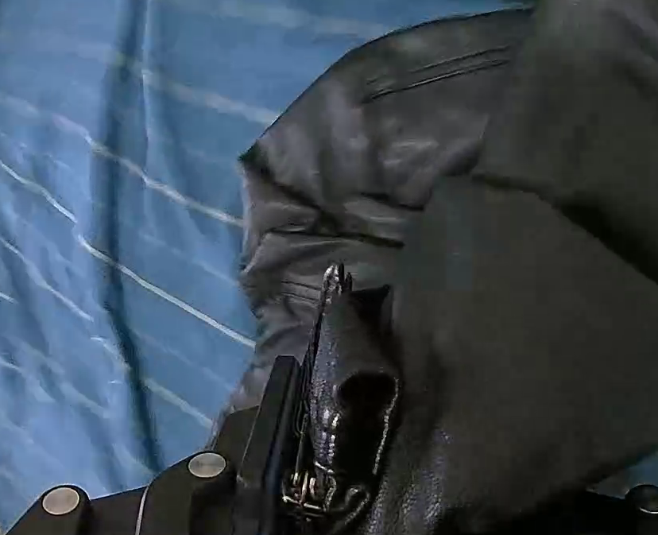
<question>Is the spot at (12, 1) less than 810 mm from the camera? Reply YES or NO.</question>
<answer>YES.</answer>
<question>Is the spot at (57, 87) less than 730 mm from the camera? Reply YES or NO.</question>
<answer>YES.</answer>
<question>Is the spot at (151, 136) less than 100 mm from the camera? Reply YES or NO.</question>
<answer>NO.</answer>
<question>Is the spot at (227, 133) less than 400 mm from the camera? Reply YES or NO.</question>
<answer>YES.</answer>
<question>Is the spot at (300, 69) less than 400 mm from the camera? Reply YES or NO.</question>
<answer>YES.</answer>
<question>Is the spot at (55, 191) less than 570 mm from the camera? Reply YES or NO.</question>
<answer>YES.</answer>
